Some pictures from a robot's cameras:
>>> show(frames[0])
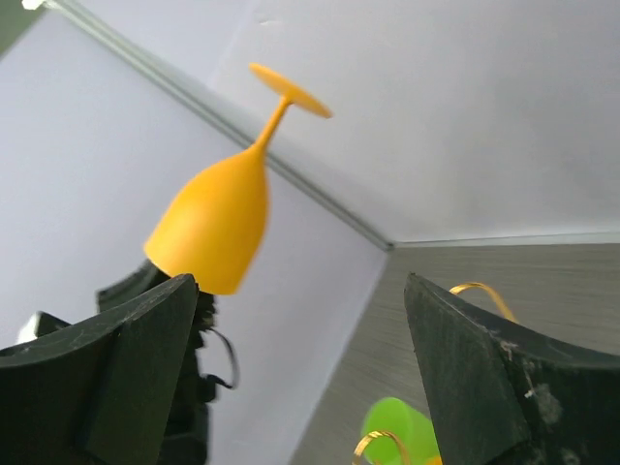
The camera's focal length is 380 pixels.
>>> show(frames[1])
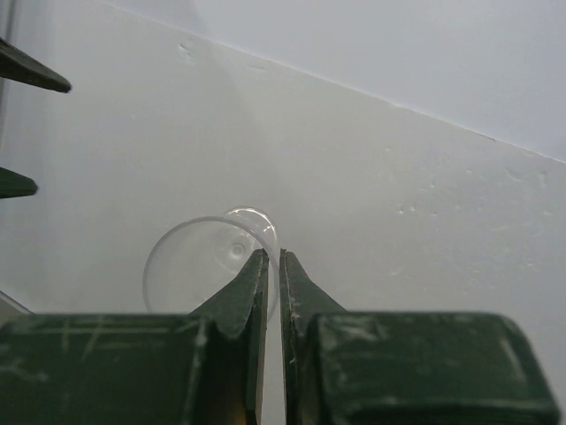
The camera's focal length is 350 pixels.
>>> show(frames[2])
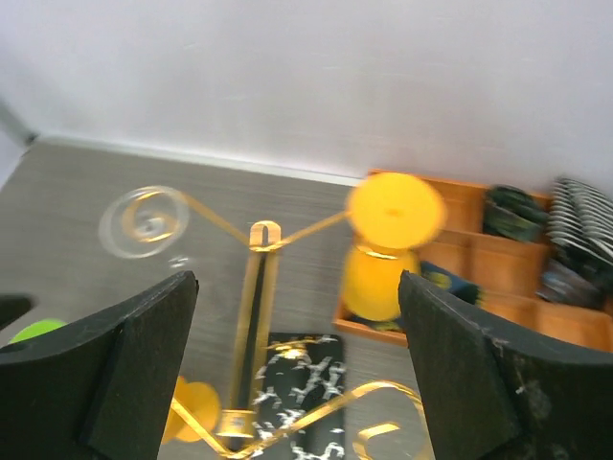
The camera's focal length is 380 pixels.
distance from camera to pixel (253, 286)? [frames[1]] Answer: 10.2cm, roughly.
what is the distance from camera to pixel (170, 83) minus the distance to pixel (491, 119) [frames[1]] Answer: 13.4cm, approximately.
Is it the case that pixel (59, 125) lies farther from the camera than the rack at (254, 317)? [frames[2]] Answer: Yes.
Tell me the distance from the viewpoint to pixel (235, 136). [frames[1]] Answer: That's 51.1cm.
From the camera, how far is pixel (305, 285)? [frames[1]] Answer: Somewhere near 10.2cm.
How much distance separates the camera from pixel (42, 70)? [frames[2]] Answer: Its depth is about 62.7cm.
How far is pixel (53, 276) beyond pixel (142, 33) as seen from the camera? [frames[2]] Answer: By about 12.3cm.
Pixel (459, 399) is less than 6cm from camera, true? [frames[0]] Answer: No.
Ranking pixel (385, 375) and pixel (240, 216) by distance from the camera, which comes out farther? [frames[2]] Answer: Pixel (240, 216) lies farther out.
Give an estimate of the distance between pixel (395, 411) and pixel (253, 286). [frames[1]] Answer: I get 7.4cm.
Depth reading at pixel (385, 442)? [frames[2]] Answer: I'd say 47.3cm.
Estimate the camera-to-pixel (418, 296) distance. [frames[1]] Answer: About 45.0cm from the camera.
